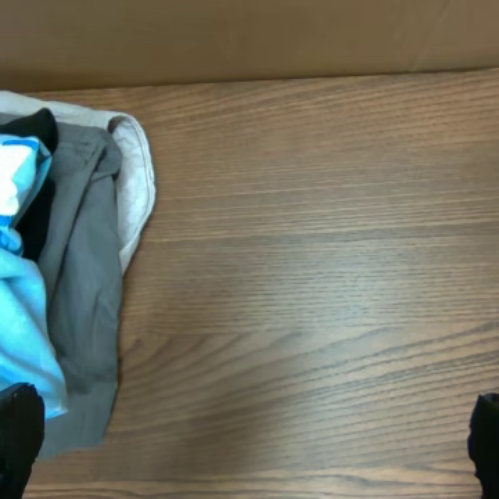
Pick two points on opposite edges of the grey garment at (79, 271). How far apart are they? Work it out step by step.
Physical size ≈ 25.7 cm
Endpoints: (79, 126), (79, 447)
Size in pixels = 447 − 126 = 321 px
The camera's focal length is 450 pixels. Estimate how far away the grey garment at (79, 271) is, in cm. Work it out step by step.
Depth = focal length × physical size ÷ size in pixels = 450 × 25.7 ÷ 321 = 36.0 cm
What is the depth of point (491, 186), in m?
0.44
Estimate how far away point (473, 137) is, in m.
0.45
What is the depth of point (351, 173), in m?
0.44
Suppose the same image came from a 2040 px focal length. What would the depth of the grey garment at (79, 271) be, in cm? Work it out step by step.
Depth = focal length × physical size ÷ size in pixels = 2040 × 25.7 ÷ 321 = 163.3 cm
